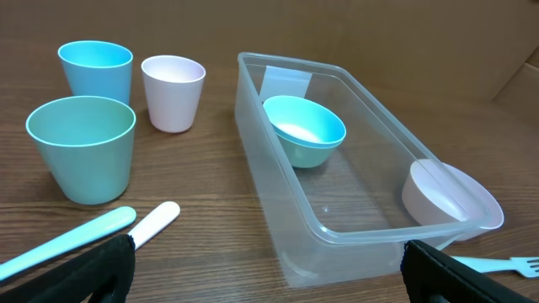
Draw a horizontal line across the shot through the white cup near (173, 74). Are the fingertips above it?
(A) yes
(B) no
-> B
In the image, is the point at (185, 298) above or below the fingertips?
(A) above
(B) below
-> B
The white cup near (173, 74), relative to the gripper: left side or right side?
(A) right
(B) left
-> B
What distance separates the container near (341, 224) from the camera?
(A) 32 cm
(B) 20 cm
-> A
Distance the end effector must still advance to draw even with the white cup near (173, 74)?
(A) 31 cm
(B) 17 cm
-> A
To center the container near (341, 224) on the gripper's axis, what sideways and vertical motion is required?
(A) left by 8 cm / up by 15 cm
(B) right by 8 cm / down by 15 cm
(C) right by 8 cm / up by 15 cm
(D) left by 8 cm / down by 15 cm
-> B
